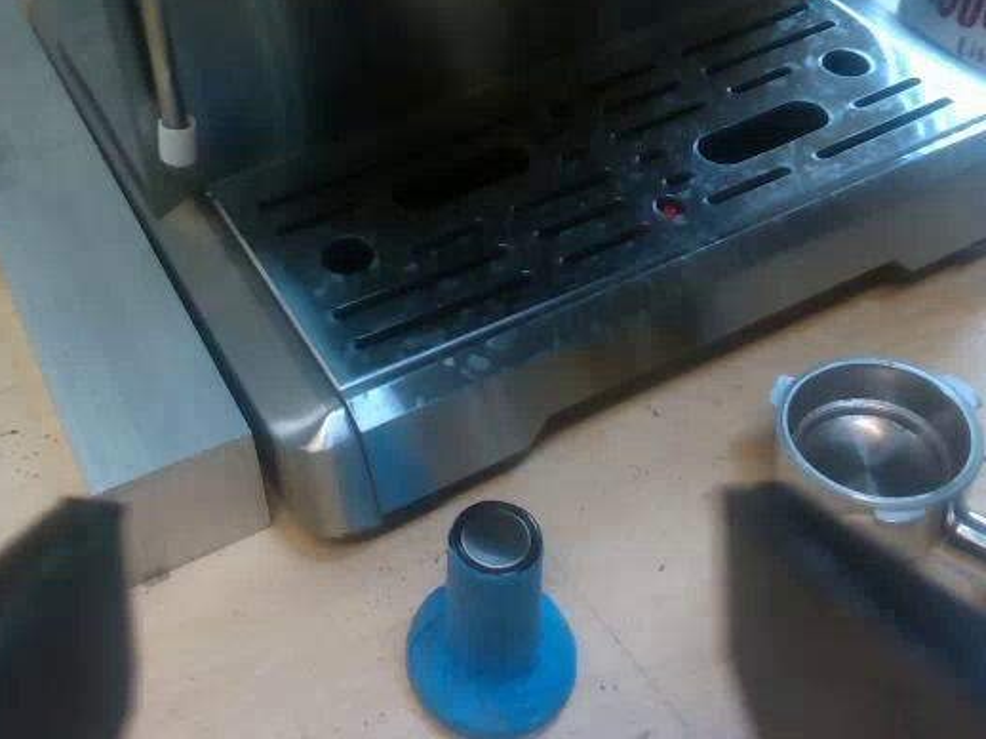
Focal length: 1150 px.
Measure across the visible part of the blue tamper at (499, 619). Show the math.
True size ≈ 4.7 cm
Opposite edges: (412, 619), (568, 619)
Apparent size = 568 - 412 = 156 px
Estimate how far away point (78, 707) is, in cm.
10.3
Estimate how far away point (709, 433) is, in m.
0.411
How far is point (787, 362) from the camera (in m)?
0.431
